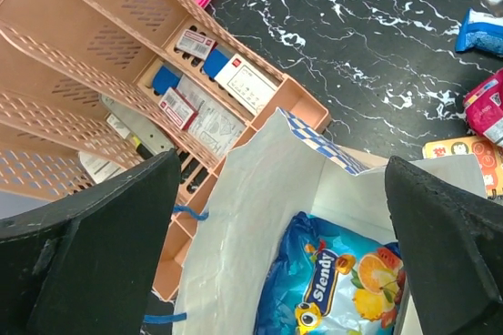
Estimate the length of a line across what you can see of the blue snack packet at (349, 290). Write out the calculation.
Actual span: about 15.5 cm
Endpoints: (270, 271), (398, 303)
Span in the image = sqrt((398 - 270)^2 + (303 - 271)^2) = 132 px
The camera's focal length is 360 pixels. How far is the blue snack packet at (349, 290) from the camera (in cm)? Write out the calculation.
Depth = focal length * actual span / span in the image = 360 * 15.5 / 132 = 42.3 cm
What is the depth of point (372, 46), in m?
0.546
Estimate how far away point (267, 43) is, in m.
0.594
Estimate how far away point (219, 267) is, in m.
0.302
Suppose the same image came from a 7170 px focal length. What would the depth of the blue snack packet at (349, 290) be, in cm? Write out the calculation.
Depth = focal length * actual span / span in the image = 7170 * 15.5 / 132 = 841.9 cm
